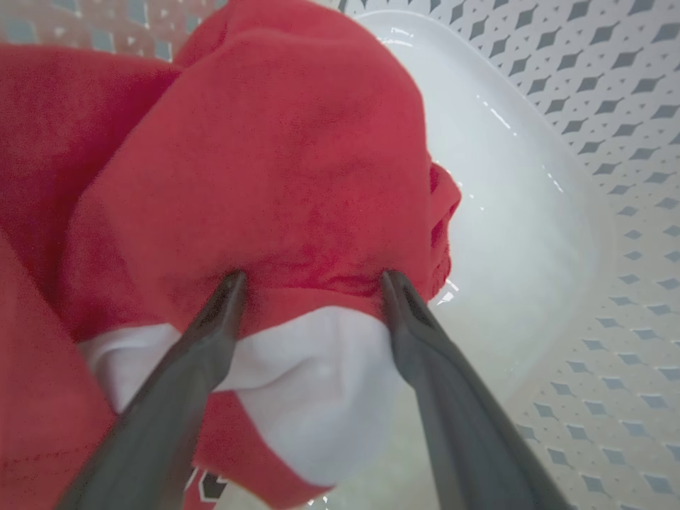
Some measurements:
Say whether point (553, 136) is located less than 100 mm from the camera that shot this. No
Point (551, 26) vs point (534, 261): is the first one nearer the camera? Yes
please estimate depth for point (511, 361) Approximately 175 mm
please estimate depth for point (641, 208) Approximately 156 mm
